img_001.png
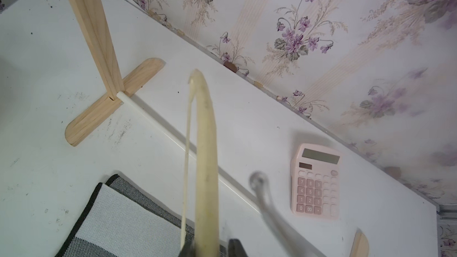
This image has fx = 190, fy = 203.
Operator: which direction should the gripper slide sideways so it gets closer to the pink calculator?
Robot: right
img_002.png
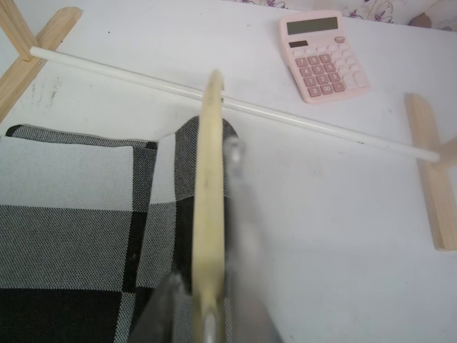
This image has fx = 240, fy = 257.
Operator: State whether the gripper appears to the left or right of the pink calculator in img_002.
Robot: left
